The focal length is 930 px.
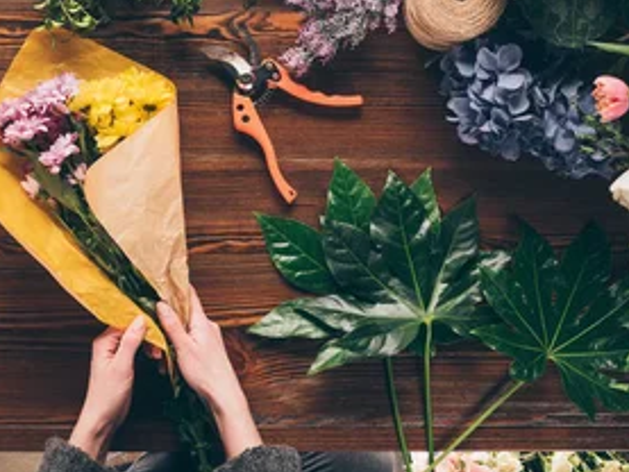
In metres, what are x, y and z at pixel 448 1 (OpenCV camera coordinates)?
(0.20, -0.35, 1.44)

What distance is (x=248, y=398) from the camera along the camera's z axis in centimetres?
151

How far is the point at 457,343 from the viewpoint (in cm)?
155

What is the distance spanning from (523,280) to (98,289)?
0.65 meters

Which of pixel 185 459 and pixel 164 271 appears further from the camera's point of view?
pixel 185 459

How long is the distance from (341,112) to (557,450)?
659 mm

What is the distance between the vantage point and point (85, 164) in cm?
134

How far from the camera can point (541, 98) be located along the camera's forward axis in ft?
4.79

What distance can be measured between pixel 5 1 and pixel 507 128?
2.70ft

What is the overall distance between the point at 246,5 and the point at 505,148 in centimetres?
47

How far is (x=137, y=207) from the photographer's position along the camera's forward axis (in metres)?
1.33

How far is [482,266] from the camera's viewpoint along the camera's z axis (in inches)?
58.6

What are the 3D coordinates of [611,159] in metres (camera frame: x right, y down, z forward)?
(0.44, -0.12, 1.49)

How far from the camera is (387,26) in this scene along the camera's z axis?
4.95ft

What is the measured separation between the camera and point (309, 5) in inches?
58.4

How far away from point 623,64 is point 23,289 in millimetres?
987

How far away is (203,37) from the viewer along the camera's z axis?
150 centimetres

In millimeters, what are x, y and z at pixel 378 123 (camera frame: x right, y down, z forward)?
(100, -183, 1545)

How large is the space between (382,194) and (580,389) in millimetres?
422
